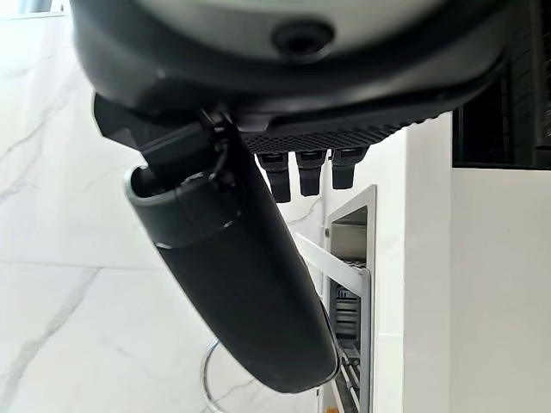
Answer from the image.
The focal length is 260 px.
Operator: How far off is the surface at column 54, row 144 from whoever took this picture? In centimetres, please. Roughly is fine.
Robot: about 73 cm
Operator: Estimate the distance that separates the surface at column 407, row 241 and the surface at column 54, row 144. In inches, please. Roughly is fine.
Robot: about 36 in
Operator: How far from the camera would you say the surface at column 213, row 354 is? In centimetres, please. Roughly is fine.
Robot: about 68 cm
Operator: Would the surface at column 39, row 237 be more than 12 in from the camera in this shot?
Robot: yes
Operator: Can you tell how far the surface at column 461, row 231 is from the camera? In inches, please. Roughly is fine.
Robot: about 9 in
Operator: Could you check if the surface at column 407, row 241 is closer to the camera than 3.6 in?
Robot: no
